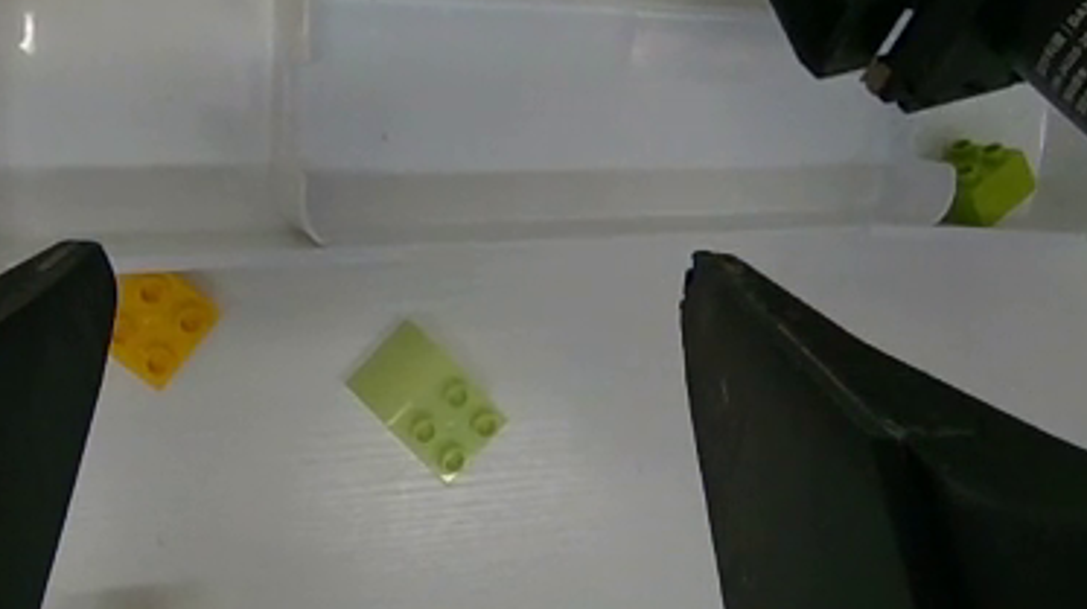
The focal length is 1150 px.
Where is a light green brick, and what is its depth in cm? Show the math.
Pixel: (995, 176)
Endpoints: (989, 226), (993, 145)
Size in pixels = √((993 - 989)² + (226 - 145)²) = 81 px
Actual size ≈ 3.3 cm
Depth = focal length · actual size / size in pixels = 1150 · 3.3 / 81 = 46.9 cm
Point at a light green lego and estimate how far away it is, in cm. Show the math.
Pixel: (412, 383)
Endpoints: (377, 351), (476, 450)
Size in pixels = √((476 - 377)² + (450 - 351)²) = 140 px
Actual size ≈ 4.9 cm
Depth = focal length · actual size / size in pixels = 1150 · 4.9 / 140 = 40.2 cm
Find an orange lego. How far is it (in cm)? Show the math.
Pixel: (167, 316)
Endpoints: (119, 361), (185, 280)
Size in pixels = √((185 - 119)² + (361 - 280)²) = 104 px
Actual size ≈ 3.2 cm
Depth = focal length · actual size / size in pixels = 1150 · 3.2 / 104 = 35.4 cm
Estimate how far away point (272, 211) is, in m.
0.381
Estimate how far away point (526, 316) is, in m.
0.424
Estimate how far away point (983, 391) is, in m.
0.516
